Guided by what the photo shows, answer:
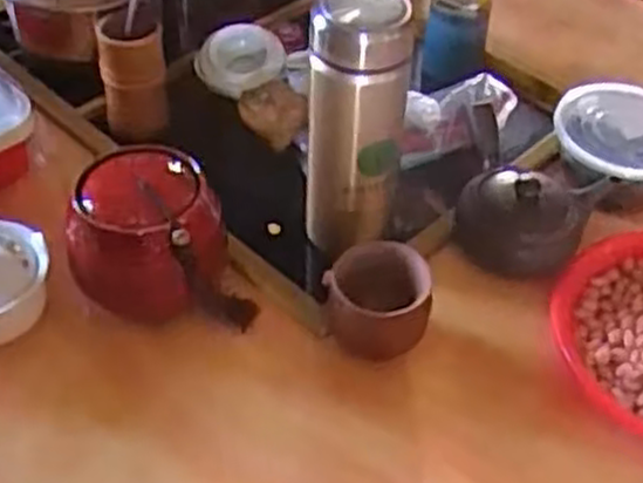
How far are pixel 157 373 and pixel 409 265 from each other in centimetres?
18.8

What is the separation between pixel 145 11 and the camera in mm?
728

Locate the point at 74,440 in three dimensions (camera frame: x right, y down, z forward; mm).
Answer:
(-158, 127, 594)

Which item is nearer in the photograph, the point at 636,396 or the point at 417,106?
the point at 636,396

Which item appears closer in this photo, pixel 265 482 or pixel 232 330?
pixel 265 482

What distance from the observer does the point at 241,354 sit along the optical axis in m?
0.640

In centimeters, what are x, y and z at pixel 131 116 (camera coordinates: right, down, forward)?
(-15.8, -10.4, 76.8)

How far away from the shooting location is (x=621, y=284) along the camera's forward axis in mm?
670

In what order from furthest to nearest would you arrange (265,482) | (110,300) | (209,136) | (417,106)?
(209,136), (417,106), (110,300), (265,482)

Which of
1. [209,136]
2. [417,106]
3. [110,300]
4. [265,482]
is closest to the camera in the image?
[265,482]

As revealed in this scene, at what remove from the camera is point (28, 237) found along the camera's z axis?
24.42 inches

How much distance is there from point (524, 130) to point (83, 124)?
1.235 feet

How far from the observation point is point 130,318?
2.131 ft

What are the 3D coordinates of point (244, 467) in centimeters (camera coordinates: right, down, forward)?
(-4.9, 14.2, 58.2)

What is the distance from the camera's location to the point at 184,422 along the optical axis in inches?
23.81

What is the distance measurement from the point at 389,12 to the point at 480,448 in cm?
28.5

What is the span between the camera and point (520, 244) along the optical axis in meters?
0.648

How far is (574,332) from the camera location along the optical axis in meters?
0.638

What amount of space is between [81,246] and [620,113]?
0.429m

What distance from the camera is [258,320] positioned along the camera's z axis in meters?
0.652

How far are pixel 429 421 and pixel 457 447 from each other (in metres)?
0.026

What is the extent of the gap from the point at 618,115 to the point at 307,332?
310 millimetres

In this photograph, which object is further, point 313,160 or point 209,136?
point 209,136
